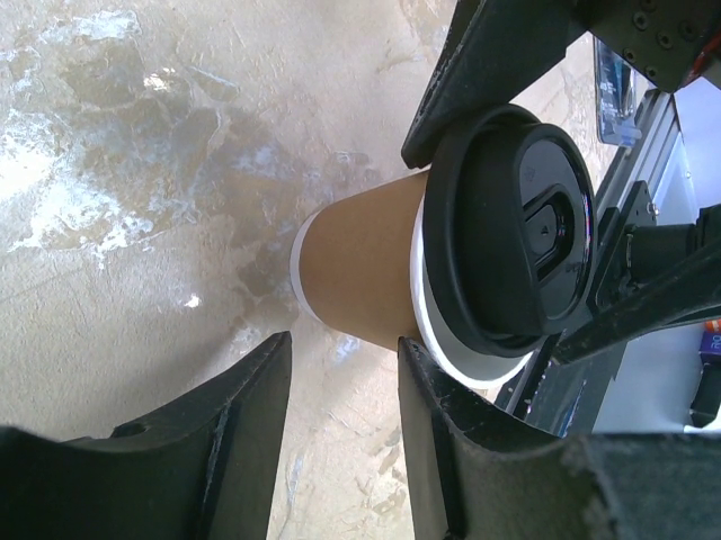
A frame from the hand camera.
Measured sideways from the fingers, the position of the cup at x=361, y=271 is 0.6 cm to the right.
